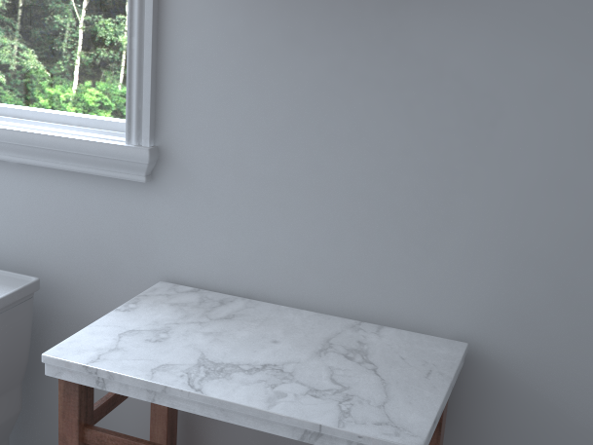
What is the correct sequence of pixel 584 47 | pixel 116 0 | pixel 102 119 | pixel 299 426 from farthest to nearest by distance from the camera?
pixel 116 0 → pixel 102 119 → pixel 584 47 → pixel 299 426

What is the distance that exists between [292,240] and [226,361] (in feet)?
1.40

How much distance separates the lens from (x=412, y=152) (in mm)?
2027

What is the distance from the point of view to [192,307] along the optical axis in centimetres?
216

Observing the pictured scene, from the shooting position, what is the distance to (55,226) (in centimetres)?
242

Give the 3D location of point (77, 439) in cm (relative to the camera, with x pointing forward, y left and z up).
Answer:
(189, 48, -48)

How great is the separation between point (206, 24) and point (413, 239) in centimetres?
73

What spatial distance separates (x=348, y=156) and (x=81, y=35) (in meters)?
12.6

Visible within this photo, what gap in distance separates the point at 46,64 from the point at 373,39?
500 inches

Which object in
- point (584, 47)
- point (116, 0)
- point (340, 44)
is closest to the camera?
point (584, 47)

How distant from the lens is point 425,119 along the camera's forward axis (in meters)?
2.00

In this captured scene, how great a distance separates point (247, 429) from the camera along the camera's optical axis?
7.75 feet

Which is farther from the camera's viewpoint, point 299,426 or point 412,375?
point 412,375

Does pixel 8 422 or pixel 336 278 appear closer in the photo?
pixel 336 278

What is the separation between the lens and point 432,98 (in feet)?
6.50

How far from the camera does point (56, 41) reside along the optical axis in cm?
1375

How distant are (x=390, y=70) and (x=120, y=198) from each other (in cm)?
82

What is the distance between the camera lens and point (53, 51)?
45.1 feet

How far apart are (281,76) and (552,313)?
0.84 metres

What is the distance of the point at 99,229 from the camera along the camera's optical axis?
238cm

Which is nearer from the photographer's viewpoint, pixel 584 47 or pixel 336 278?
pixel 584 47

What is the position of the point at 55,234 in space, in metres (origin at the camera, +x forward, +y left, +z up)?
(2.43, 0.68, -0.03)

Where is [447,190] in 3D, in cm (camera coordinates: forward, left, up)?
(202, -35, 7)
